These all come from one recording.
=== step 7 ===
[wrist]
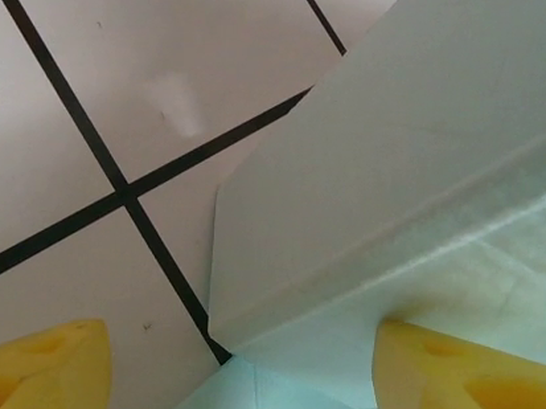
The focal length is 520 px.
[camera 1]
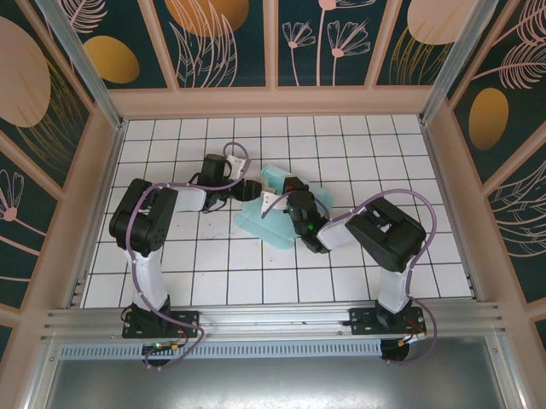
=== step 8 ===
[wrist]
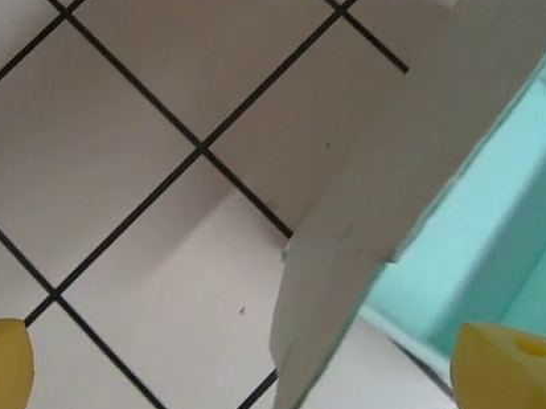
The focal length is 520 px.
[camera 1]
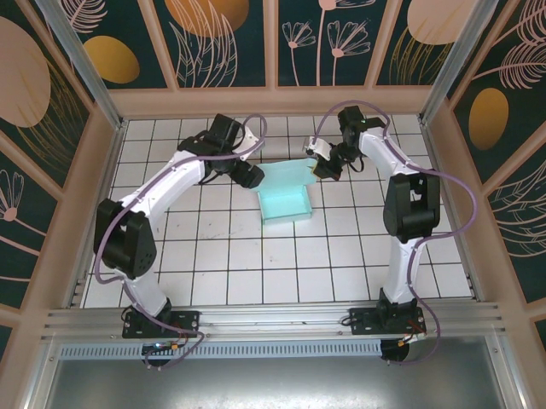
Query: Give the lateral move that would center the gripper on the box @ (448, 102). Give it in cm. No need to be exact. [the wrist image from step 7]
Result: right: 3
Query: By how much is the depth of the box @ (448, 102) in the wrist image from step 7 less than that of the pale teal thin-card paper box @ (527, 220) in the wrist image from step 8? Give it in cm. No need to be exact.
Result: 18
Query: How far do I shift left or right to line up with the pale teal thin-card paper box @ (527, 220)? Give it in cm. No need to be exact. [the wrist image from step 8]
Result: right: 14
